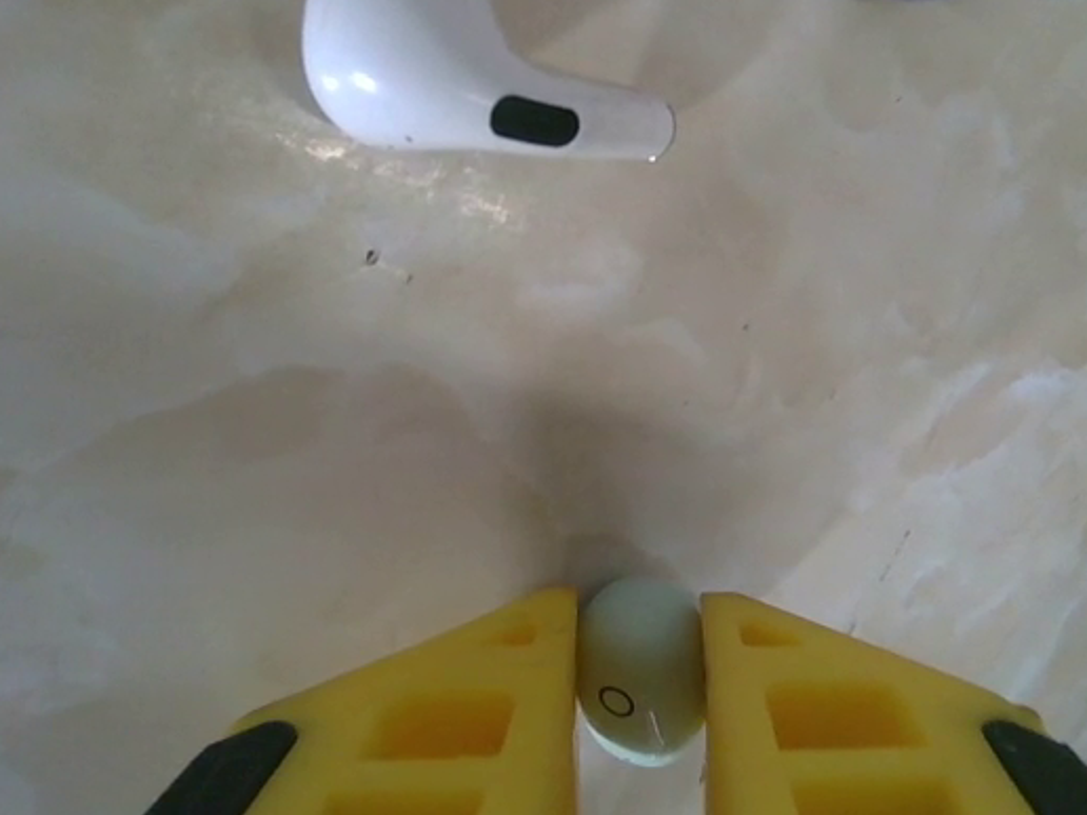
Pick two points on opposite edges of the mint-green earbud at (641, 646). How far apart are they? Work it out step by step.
True span ≈ 2.0 cm
Edge pixels: (641, 578), (641, 765)
Span in pixels = 765 − 578 = 187 px
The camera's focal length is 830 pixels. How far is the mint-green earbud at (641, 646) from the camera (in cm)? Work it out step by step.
Distance from the camera = focal length × true span ÷ span in pixels = 830 × 2.0 ÷ 187 = 8.9 cm
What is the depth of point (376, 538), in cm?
7.8
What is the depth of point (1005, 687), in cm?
17.0
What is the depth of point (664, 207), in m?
0.08
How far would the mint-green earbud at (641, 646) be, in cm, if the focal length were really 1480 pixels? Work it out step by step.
Distance from the camera = focal length × true span ÷ span in pixels = 1480 × 2.0 ÷ 187 = 15.8 cm
